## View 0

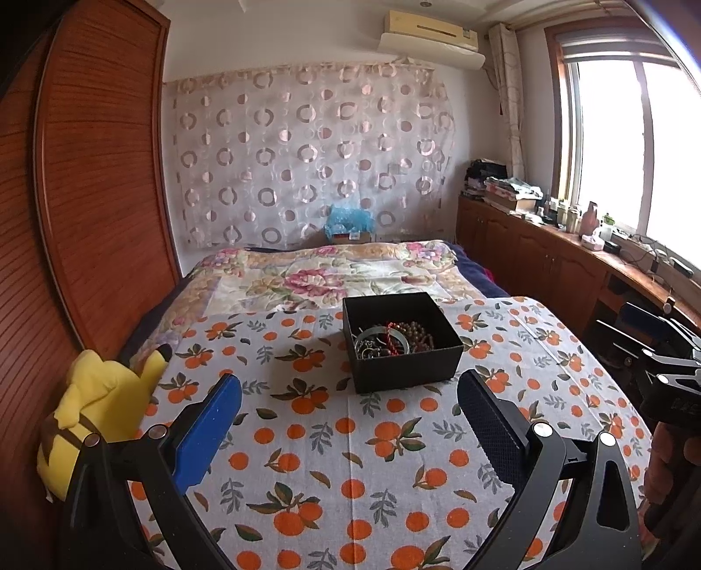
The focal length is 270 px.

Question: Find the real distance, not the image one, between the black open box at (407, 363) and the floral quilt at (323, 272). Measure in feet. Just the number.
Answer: 3.4

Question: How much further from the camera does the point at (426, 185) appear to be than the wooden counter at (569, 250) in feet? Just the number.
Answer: 3.1

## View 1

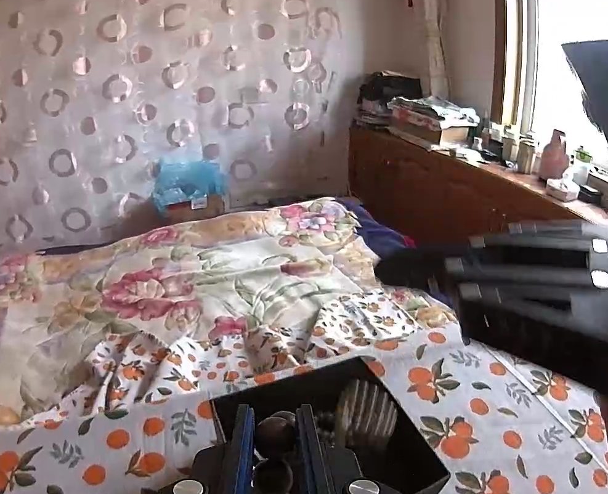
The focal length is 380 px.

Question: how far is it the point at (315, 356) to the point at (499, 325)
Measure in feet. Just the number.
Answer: 2.0

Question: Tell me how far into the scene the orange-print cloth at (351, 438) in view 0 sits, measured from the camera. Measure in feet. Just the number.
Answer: 0.8

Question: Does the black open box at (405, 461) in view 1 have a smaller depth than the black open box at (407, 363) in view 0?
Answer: Yes

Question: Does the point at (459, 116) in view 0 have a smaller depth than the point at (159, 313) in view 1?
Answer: No

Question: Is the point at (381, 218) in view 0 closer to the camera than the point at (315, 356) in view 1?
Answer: No

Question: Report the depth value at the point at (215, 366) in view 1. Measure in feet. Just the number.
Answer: 2.4

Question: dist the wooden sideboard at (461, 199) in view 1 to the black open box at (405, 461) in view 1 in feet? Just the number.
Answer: 5.0

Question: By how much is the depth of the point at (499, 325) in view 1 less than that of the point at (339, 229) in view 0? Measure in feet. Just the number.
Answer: 6.4

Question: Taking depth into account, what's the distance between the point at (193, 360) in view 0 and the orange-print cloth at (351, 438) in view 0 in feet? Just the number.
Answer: 0.8

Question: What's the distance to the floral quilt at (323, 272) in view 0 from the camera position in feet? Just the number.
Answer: 4.2

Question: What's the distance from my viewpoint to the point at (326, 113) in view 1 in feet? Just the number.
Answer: 7.0

